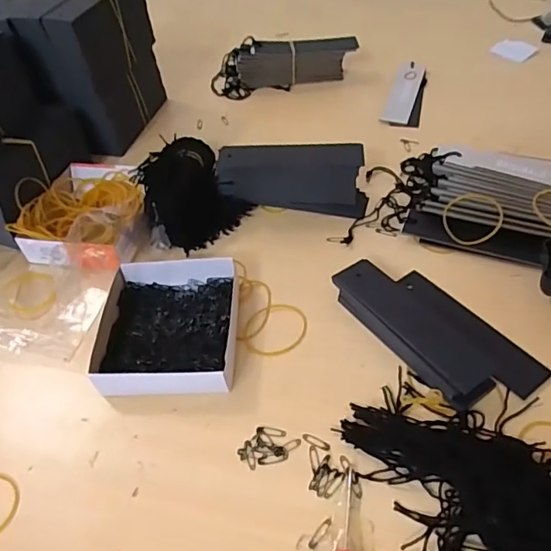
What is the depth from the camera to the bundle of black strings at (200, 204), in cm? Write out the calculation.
Edges: (150, 152), (217, 239)
Actual size across the line of sight ≈ 10.3 cm
Size in pixels = sqrt((217 - 150)^2 + (239 - 152)^2) = 110 px
Focal length ≈ 510 px
Distance from the camera = focal length * actual size / size in pixels = 510 * 10.3 / 110 = 47.8 cm
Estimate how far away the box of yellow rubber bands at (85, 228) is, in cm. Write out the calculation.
Edges: (7, 225), (144, 225)
Actual size across the line of sight ≈ 12.7 cm
Size in pixels = 144 - 7 = 137 px
Distance from the camera = focal length * actual size / size in pixels = 510 * 12.7 / 137 = 47.3 cm
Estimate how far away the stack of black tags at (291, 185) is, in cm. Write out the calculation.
Edges: (215, 174), (358, 174)
Actual size across the line of sight ≈ 13.3 cm
Size in pixels = 358 - 215 = 143 px
Distance from the camera = focal length * actual size / size in pixels = 510 * 13.3 / 143 = 47.4 cm
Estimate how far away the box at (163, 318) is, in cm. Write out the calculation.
Edges: (98, 327), (237, 327)
Actual size across the line of sight ≈ 10.6 cm
Size in pixels = 237 - 98 = 139 px
Distance from the camera = focal length * actual size / size in pixels = 510 * 10.6 / 139 = 38.9 cm
